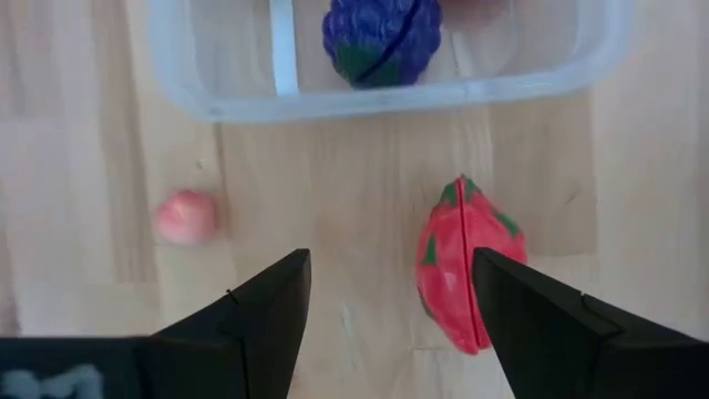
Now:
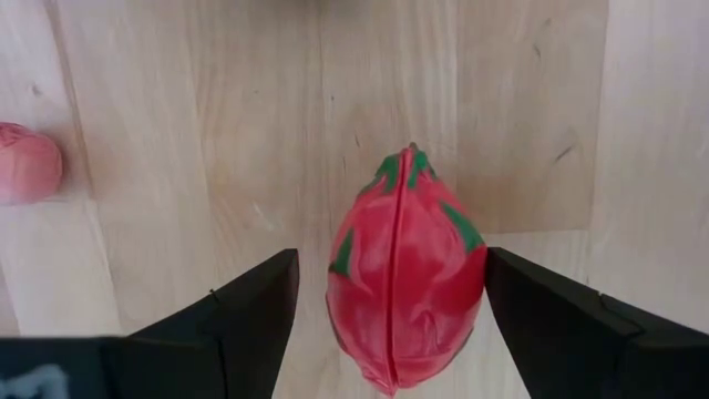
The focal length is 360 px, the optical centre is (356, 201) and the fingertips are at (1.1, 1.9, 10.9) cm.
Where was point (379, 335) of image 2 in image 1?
[463, 307]
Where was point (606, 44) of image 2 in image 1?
[592, 124]
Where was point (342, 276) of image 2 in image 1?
[431, 266]
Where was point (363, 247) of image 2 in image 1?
[443, 244]
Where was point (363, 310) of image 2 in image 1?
[448, 290]
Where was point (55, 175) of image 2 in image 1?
[211, 224]
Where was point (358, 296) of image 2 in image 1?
[444, 279]
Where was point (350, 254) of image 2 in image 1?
[435, 250]
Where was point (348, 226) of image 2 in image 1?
[429, 232]
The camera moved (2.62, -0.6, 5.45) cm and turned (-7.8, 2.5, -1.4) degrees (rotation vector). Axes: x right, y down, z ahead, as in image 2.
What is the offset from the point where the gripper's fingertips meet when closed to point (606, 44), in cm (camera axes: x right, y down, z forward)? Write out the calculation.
In image 1: (592, 124)
Lens distortion: small
Corrected for the turn = (592, 124) rotated by (7.8, -2.5, 1.4) degrees = (581, 80)
Disparity in y = 80 - 44 = 36 px
Pixels from centre = 80 - 201 = -121 px
Depth = (focal length * move down - pixels from centre * move ahead) / disparity = (360 * (-0.6) - (-121) * 5.45) / 36 = (-216 - (-659.45)) / 36 = 443.45 / 36 = 12.3 cm
Right of the camera = (x - centre x) * depth / focal length = (606 - 356) * 12.3 / 360 = 8.5 cm
Down from the camera = (y - centre y) * depth / focal length = (44 - 201) * 12.3 / 360 = -5.4 cm
From the fingertips = (right, down, depth) - fingertips = (8.5, -5.4, 12.3) - (1.1, 1.9, 10.9) = (7.4, -7.3, 1.4) cm
If I closed now, would that point be between the fingertips? no
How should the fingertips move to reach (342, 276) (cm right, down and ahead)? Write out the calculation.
In image 1: (431, 266)
Lens distortion: small
Corrected for the turn = (431, 266) rotated by (7.8, -2.5, 1.4) degrees = (413, 218)
Disparity in x = 413 - 342 = 71 px
Pixels from centre = 413 - 356 = 57 px
Depth = (focal length * move right - pixels from centre * move ahead) / disparity = (360 * 2.62 - 57 * 5.45) / 71 = (943.2 - 310.65) / 71 = 632.55 / 71 = 8.9 cm
Right of the camera = (x - centre x) * depth / focal length = (342 - 356) * 8.9 / 360 = -0.3 cm
Down from the camera = (y - centre y) * depth / focal length = (276 - 201) * 8.9 / 360 = 1.9 cm
From the fingertips = (right, down, depth) - fingertips = (-0.3, 1.9, 8.9) - (1.1, 1.9, 10.9) = (-1.4, 0.0, -2.0) cm
If I closed now, would that point be between the fingertips? yes
